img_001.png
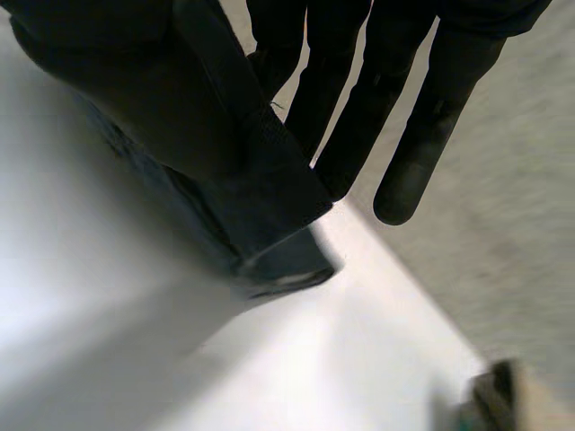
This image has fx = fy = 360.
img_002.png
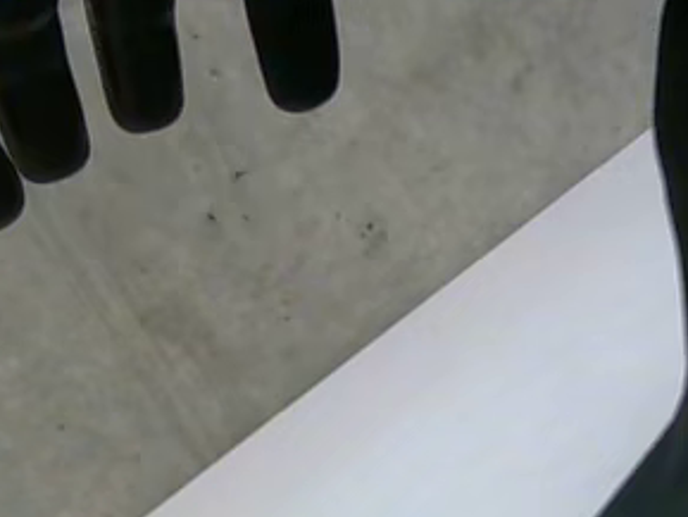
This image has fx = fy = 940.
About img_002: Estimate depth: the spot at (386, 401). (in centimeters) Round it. ~60 centimeters
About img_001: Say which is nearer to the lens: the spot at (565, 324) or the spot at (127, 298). the spot at (127, 298)
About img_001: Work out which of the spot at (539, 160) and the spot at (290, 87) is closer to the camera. the spot at (539, 160)
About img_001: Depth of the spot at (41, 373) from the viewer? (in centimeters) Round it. ~20 centimeters
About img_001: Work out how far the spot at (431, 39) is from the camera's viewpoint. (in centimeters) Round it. ~62 centimeters
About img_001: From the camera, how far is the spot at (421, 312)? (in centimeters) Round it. ~61 centimeters
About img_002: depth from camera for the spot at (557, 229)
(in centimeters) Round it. ~77 centimeters
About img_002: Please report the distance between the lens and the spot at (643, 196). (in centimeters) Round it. ~72 centimeters
